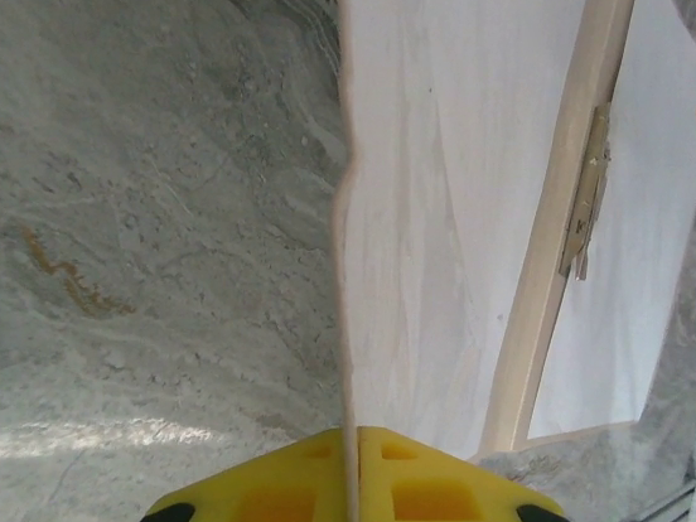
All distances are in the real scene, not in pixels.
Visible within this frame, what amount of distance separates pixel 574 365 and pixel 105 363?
291mm

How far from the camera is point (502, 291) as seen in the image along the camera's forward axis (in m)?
0.248

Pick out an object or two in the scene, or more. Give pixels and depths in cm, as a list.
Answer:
- metal fastener (588, 193): 29.8 cm

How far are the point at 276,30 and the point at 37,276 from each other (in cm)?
9.4

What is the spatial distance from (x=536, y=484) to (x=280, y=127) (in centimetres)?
28.5

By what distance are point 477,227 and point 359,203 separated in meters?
0.073

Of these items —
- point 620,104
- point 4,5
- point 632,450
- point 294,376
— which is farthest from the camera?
point 632,450

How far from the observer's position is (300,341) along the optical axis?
6.71 inches

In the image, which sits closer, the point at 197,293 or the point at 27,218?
the point at 27,218

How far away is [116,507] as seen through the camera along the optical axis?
0.447 ft

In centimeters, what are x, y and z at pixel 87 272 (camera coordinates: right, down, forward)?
(-6.5, 0.3, 12.3)

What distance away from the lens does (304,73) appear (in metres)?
0.155

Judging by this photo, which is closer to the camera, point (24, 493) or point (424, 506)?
point (424, 506)

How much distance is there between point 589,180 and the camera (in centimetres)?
29.7

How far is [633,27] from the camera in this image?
12.01 inches

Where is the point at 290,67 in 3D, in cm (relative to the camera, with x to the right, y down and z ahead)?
(-1.8, -5.9, 15.2)

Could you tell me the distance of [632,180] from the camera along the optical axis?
340 millimetres

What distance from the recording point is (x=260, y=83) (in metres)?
0.146
